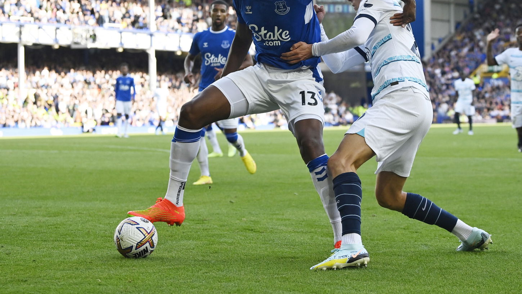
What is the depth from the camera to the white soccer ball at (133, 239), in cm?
461.7
